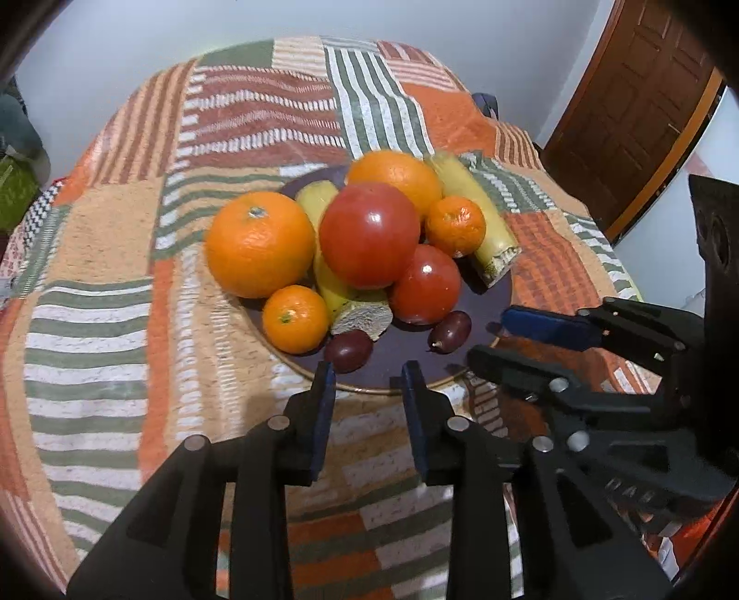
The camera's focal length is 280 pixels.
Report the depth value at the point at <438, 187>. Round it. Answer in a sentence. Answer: Seen from the camera, the point at <438, 187> lies at a depth of 0.17 meters.
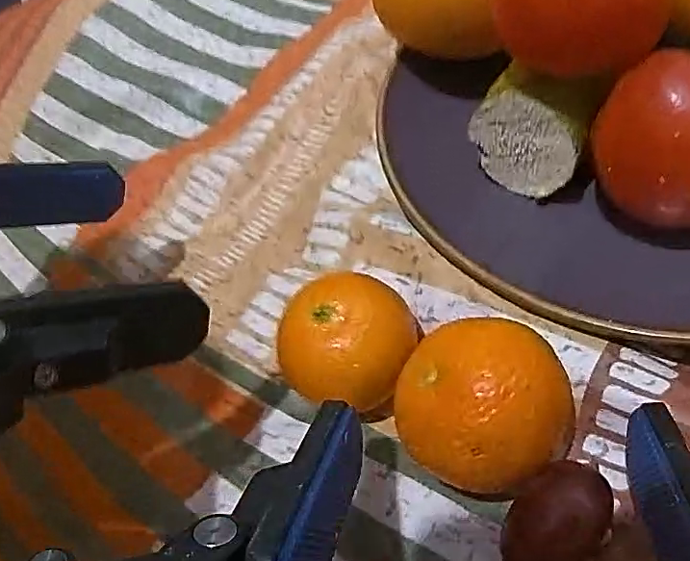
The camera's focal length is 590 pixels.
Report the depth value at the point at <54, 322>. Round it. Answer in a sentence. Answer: Seen from the camera, the point at <54, 322> lies at a depth of 0.10 meters.
